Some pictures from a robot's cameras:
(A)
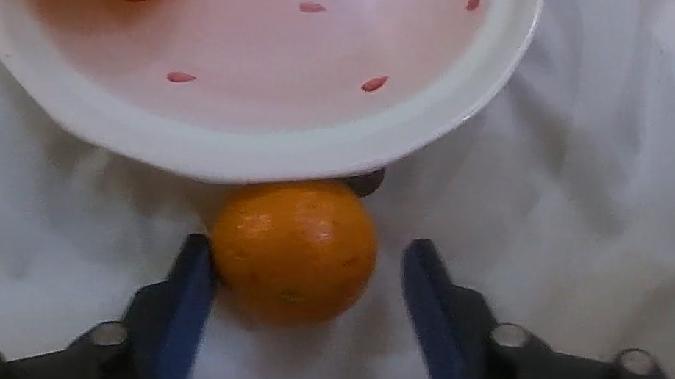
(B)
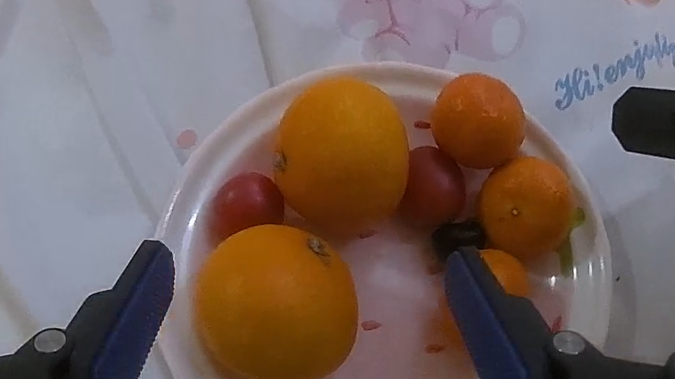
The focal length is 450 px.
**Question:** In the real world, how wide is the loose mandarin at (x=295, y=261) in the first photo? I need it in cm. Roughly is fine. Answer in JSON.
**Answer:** {"value_cm": 4}

